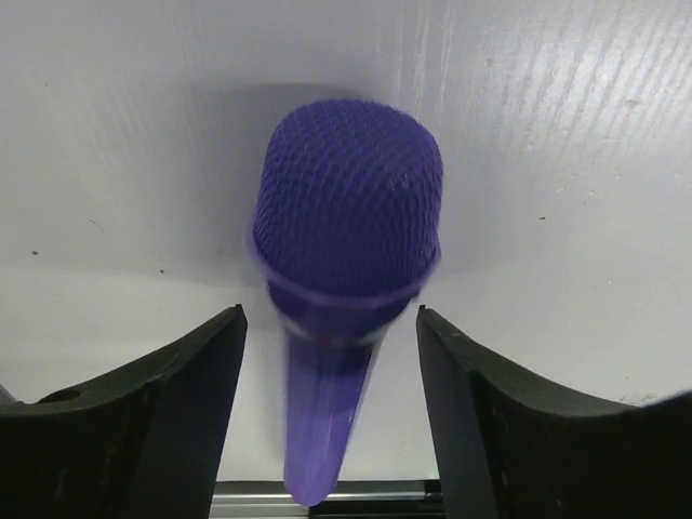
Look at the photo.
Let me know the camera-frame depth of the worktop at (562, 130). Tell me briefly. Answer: Roughly 12.1 centimetres.
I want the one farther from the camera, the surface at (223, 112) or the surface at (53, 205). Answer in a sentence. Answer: The surface at (53, 205), it's more distant.
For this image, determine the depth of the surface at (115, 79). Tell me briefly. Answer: 11.1 centimetres, roughly.
